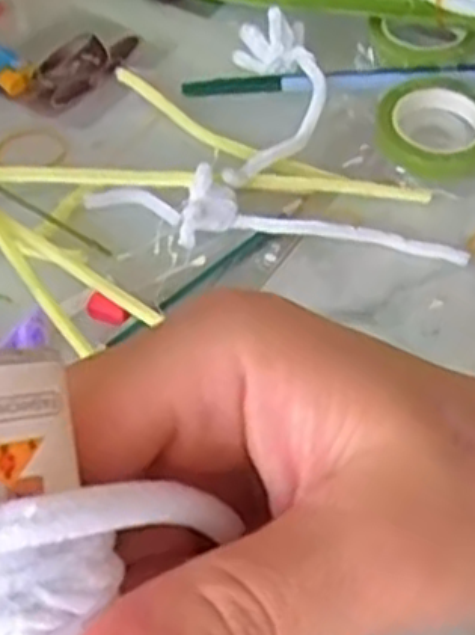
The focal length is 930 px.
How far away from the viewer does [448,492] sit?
150mm

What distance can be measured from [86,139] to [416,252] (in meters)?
0.195

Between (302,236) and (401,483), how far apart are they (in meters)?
0.310

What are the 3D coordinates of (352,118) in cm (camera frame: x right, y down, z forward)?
(6.3, -10.9, 51.7)

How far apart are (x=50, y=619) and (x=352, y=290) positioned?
32.0 cm

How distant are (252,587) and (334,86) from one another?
16.20 inches

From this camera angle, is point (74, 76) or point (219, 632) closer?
point (219, 632)

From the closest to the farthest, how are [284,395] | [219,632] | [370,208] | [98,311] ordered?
[219,632]
[284,395]
[98,311]
[370,208]

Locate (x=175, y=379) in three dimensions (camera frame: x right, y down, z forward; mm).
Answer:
(-10, 10, 156)

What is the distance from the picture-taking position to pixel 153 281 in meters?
0.445

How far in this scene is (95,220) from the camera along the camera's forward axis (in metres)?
0.473

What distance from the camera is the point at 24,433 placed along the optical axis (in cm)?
13.9

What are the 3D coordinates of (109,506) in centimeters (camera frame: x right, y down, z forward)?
(-1.9, 2.8, 14.0)

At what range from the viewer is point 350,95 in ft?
1.680

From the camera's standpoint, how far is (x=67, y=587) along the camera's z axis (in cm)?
13.5

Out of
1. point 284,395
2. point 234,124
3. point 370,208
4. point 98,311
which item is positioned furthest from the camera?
point 234,124

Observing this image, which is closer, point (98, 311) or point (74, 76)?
point (98, 311)

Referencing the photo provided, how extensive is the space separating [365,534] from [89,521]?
0.139ft

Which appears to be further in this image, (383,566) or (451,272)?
(451,272)

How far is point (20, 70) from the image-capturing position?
0.548 meters

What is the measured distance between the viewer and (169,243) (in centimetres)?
45.7

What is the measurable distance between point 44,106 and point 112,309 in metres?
0.175

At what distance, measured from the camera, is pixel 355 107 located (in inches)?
20.23
